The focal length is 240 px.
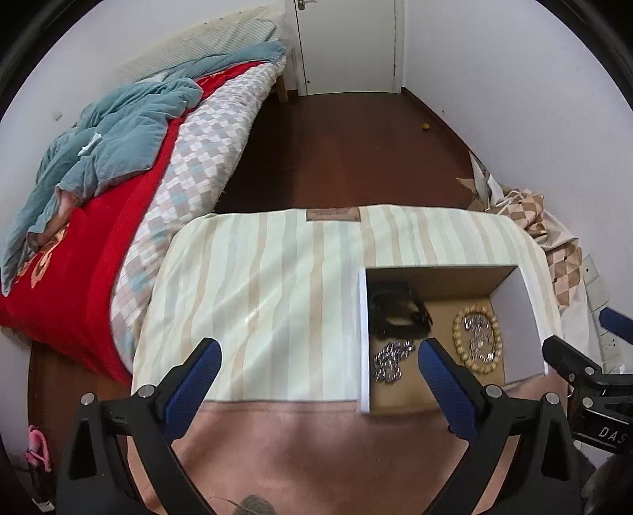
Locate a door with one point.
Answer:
(348, 43)

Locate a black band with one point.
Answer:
(397, 312)

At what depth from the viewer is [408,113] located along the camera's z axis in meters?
1.47

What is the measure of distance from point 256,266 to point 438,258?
23.4 cm

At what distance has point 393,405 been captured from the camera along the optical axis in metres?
0.20

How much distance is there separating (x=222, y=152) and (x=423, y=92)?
5.732 ft

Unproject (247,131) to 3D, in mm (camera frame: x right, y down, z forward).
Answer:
(-203, -396, 598)

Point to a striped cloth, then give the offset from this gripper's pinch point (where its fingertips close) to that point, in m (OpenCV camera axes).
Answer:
(257, 285), offset (-0.071, -0.015, 0.150)

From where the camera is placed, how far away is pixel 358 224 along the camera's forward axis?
1.051 ft

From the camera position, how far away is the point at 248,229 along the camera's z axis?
0.33m

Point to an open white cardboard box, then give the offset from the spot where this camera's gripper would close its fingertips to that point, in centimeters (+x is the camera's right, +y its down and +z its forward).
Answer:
(363, 340), offset (3.4, 1.9, 4.4)

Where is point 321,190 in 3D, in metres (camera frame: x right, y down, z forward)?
(0.012, -0.344, 1.035)

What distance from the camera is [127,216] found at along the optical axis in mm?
315

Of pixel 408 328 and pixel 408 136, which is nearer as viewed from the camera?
pixel 408 328

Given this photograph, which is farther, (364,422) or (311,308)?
(311,308)

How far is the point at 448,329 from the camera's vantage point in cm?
23.7

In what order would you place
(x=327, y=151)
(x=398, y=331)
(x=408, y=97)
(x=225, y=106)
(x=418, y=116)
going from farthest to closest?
(x=408, y=97)
(x=418, y=116)
(x=327, y=151)
(x=225, y=106)
(x=398, y=331)

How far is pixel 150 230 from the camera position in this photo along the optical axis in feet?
1.06

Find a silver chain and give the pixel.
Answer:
[390,361]

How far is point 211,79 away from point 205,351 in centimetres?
138.4

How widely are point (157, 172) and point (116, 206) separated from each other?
0.381 ft

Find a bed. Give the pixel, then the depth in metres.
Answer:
[118,190], 0.372 metres

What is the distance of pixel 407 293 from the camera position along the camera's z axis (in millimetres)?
211
